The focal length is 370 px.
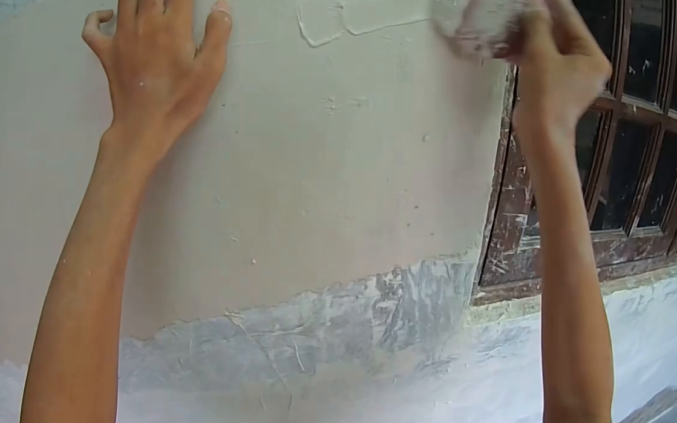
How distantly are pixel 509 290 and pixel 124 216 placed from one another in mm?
496

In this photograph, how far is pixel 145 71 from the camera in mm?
219

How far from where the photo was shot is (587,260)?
0.760ft

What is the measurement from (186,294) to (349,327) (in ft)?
0.640

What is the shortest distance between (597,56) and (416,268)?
0.950ft

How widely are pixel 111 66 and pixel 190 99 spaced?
0.071 m

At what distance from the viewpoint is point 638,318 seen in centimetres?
57.3

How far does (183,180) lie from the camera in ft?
1.036

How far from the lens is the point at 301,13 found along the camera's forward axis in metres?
0.267

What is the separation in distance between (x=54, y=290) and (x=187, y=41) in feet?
0.599

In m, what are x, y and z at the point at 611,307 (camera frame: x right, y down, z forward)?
(0.496, 0.151, 0.522)

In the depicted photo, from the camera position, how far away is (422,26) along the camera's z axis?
0.287m

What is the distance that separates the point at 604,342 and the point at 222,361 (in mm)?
426

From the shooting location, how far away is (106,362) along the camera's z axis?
6.95 inches

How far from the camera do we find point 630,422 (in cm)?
101.1

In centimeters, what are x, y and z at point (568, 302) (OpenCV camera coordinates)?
(17.8, 6.3, 24.1)

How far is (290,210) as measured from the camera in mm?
349

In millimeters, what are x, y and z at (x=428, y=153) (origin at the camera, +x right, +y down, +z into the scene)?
(84, -56, 344)
